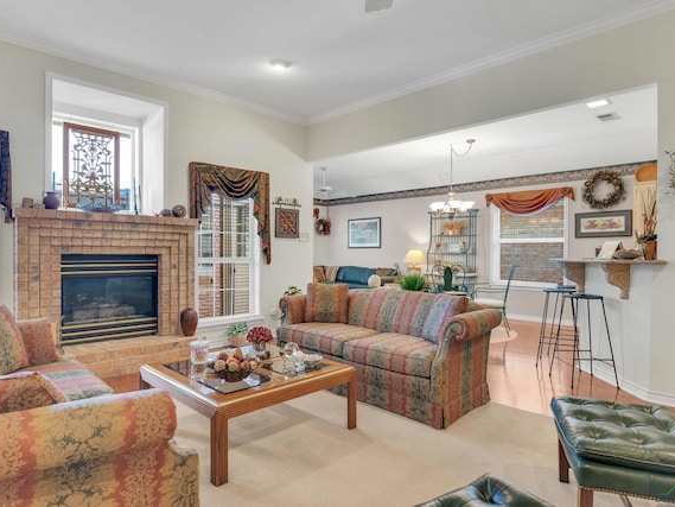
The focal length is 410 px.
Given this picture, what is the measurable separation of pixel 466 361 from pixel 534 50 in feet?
9.51

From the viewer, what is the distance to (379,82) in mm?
4638

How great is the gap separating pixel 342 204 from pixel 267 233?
211 inches

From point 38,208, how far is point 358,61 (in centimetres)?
329

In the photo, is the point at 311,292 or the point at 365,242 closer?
the point at 311,292

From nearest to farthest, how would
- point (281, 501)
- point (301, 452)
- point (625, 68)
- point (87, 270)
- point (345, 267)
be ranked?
1. point (281, 501)
2. point (301, 452)
3. point (625, 68)
4. point (87, 270)
5. point (345, 267)

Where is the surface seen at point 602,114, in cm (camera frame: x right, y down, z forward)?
(330, -173, 519)

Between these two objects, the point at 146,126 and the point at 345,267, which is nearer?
the point at 146,126

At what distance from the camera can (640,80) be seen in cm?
333

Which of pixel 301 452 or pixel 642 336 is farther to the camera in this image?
pixel 642 336

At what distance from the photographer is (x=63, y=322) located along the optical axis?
4008 millimetres

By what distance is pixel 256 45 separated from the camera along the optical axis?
150 inches

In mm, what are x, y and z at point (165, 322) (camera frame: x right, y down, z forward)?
(-1892, 755, 4484)

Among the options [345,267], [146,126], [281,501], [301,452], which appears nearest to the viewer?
[281,501]

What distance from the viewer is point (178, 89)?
15.4 feet

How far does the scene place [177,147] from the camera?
15.3ft

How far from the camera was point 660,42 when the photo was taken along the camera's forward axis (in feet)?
10.6

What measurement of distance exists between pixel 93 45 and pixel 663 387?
18.6 feet

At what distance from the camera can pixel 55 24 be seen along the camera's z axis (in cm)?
343

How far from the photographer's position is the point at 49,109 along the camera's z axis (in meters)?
3.83

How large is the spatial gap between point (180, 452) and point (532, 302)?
7114 mm

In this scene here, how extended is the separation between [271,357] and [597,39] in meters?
3.74

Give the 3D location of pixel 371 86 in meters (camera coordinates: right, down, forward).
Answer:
(0.39, -1.92, 4.74)
